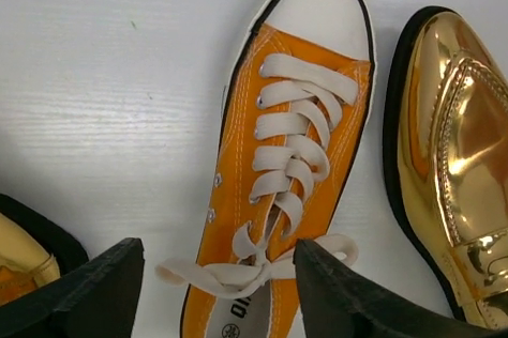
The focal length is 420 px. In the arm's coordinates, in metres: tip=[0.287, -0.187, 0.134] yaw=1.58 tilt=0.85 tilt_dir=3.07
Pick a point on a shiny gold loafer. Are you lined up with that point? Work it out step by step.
Shiny gold loafer: pixel (480, 200)
Where the gripper would land if lowered straight down: (210, 225)
Error right in the picture ≈ 0.146 m
Error up in the picture ≈ 0.012 m
Picture right, in the arm's axes = (cos(yaw), sin(yaw)) = (cos(1.58), sin(1.58)) = (-0.009, 1.000)
Picture up, in the arm's axes = (-sin(yaw), cos(yaw)) = (-1.000, -0.009)
Move = error right × picture right + error up × picture up = 0.146 × (-0.009, 1.000) + 0.012 × (-1.000, -0.009) = (-0.013, 0.146) m
New position = tip + move = (0.287, -0.187) + (-0.013, 0.146) = (0.274, -0.041) m
Distance to move = √((-0.013)² + 0.146²) = 0.147 m
Lined up (within 0.02 m)? 0.147 ≥ 0.02, so no
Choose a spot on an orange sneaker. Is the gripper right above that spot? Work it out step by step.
Orange sneaker: pixel (299, 93)
Where the gripper would land if lowered straight down: (210, 225)
Error right in the picture ≈ 0.046 m
Error up in the picture ≈ 0.068 m
Picture right, in the arm's axes = (cos(yaw), sin(yaw)) = (cos(1.58), sin(1.58)) = (-0.009, 1.000)
Picture up, in the arm's axes = (-sin(yaw), cos(yaw)) = (-1.000, -0.009)
Move = error right × picture right + error up × picture up = 0.046 × (-0.009, 1.000) + 0.068 × (-1.000, -0.009) = (-0.068, 0.045) m
New position = tip + move = (0.287, -0.187) + (-0.068, 0.045) = (0.219, -0.142) m
Distance to move = √((-0.068)² + 0.045²) = 0.082 m
Lined up (within 0.02 m)? 0.082 ≥ 0.02, so no
